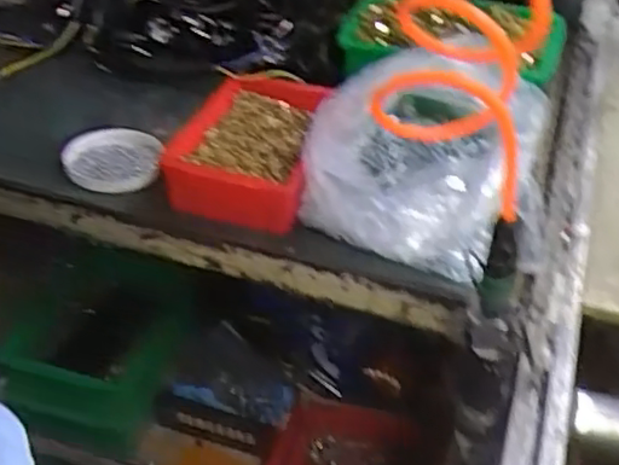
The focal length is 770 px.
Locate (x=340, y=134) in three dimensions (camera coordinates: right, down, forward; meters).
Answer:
(0.030, -0.094, 0.747)

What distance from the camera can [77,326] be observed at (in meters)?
1.054

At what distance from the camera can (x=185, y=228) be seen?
2.360 feet

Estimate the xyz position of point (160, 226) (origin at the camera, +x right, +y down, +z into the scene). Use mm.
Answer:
(-139, -6, 721)

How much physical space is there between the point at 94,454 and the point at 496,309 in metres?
0.630

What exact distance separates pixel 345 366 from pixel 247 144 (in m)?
0.360

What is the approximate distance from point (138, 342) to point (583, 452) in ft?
1.981

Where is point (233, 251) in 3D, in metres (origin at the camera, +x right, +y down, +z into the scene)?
(-0.069, 0.018, 0.704)

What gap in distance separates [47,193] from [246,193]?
8.01 inches

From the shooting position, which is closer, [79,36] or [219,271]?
[219,271]

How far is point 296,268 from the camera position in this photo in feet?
2.274

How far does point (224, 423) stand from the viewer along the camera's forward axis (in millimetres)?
999

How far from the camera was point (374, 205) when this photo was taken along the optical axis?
2.246 ft

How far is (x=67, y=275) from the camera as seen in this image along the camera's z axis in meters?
1.149

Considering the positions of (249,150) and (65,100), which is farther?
(65,100)

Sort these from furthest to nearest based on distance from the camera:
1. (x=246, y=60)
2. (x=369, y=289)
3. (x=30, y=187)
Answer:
1. (x=246, y=60)
2. (x=30, y=187)
3. (x=369, y=289)

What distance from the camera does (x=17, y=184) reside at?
75.4 centimetres

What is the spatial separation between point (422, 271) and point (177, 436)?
19.53 inches

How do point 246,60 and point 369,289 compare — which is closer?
point 369,289

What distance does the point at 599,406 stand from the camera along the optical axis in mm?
614

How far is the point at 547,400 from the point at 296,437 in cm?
41.1

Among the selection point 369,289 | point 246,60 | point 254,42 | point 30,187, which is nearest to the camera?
point 369,289

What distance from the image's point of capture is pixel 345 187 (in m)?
0.688
